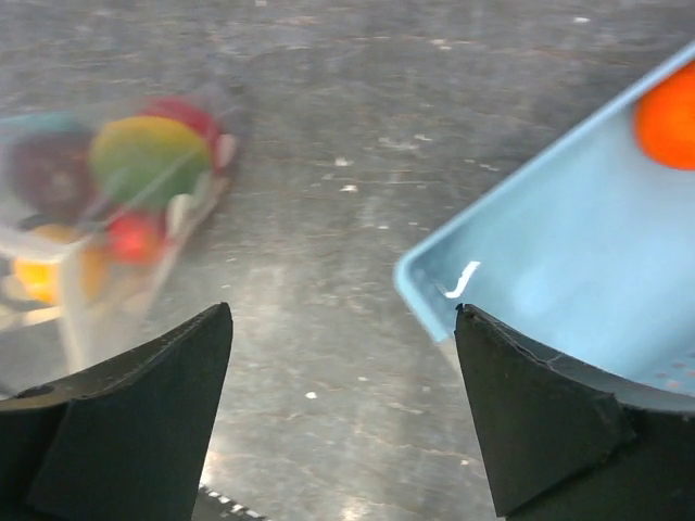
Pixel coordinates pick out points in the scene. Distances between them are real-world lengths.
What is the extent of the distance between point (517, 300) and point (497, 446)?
28.0cm

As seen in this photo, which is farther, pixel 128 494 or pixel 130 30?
pixel 130 30

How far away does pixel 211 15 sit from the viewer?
38.4cm

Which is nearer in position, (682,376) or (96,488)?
(96,488)

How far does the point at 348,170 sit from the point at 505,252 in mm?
155

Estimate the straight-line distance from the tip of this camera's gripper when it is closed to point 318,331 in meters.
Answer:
0.261

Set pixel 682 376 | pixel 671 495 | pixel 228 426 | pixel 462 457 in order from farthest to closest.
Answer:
1. pixel 228 426
2. pixel 462 457
3. pixel 682 376
4. pixel 671 495

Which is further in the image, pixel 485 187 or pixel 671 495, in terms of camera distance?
pixel 485 187

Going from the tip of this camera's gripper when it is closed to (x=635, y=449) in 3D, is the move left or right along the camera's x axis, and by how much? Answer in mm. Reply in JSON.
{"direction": "right", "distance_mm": 41}

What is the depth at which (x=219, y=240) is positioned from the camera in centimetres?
41.0

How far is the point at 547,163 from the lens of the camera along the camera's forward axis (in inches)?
13.61

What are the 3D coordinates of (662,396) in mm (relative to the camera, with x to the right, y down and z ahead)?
(54, 23, 71)

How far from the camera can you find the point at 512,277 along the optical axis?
364 millimetres

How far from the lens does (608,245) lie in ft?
1.139

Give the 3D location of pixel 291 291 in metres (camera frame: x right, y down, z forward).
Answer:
(-0.053, 0.028, 0.404)

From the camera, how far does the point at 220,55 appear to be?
0.387 metres

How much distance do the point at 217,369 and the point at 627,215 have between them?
1.137ft

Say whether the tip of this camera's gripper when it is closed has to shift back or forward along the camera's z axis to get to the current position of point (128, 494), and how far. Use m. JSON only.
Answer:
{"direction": "back", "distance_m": 0.069}

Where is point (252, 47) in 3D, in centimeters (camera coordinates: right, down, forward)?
(-8.6, -19.4, 38.1)

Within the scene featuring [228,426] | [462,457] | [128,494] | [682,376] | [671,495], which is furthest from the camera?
[228,426]

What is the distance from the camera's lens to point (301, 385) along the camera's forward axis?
415mm

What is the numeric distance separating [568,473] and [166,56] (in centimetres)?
44.8

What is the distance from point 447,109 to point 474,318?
0.276 metres

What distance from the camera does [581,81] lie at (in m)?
0.338

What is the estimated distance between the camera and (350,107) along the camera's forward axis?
0.372m

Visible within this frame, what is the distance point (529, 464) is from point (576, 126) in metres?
0.330

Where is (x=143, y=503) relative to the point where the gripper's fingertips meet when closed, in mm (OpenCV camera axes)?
(-40, 33, -63)
